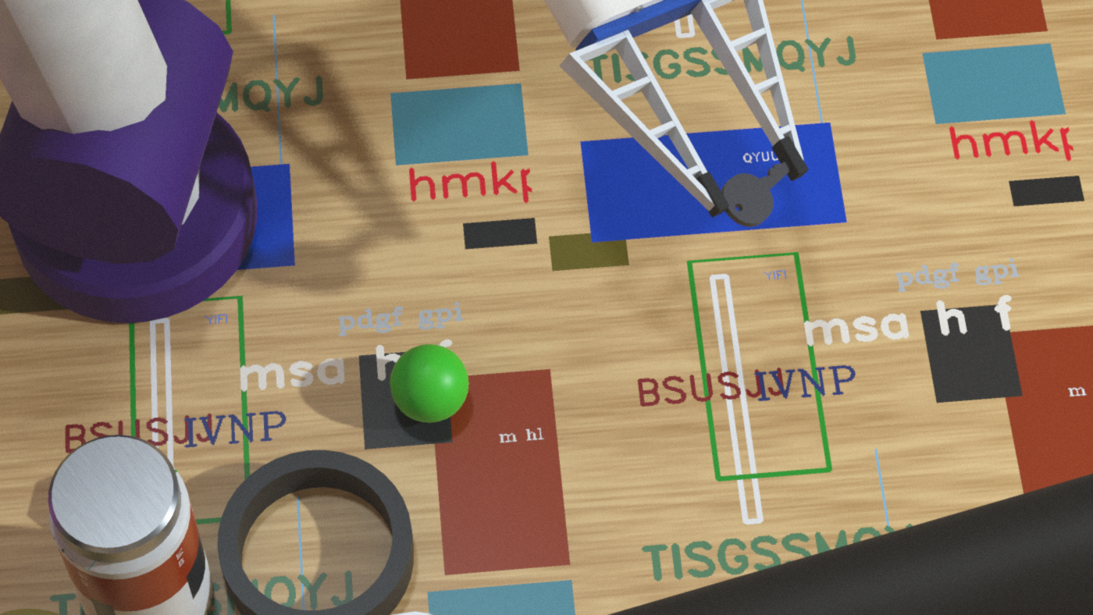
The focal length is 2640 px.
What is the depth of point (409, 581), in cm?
130.6
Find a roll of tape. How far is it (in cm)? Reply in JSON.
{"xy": [309, 476], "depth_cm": 131.7}
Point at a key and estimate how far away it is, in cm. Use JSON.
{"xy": [752, 195], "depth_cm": 124.8}
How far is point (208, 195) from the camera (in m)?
1.370
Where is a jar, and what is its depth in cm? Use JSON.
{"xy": [128, 531], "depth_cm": 118.2}
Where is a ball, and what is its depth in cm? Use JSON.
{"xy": [429, 383], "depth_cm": 131.6}
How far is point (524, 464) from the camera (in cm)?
133.6
